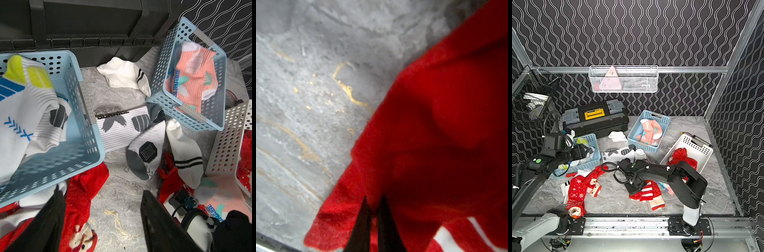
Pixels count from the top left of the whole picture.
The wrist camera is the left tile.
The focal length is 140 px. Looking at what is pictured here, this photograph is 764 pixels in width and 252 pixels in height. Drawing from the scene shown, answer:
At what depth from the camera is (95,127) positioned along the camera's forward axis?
0.245 metres

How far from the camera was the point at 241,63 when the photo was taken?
79.0 cm

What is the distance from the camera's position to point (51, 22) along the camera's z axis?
0.190 meters

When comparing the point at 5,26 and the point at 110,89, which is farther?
the point at 110,89

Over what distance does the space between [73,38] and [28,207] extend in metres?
0.270

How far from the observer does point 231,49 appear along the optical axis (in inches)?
28.19

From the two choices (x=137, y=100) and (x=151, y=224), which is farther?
(x=137, y=100)

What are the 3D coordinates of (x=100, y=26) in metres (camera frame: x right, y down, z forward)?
(-0.046, -0.166, 0.240)

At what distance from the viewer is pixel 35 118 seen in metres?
0.208

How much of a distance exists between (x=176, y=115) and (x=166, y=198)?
21.1 centimetres

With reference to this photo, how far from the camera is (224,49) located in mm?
714

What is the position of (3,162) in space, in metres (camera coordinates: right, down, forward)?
(-0.183, 0.052, 0.186)

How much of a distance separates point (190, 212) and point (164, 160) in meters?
0.138

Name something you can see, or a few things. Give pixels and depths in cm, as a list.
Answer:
- blue basket (90, 139): 26.0 cm

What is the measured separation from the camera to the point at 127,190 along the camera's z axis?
33.9 centimetres

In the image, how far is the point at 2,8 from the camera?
0.145m

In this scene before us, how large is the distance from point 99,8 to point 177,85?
0.307m

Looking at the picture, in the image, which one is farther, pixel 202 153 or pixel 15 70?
pixel 202 153
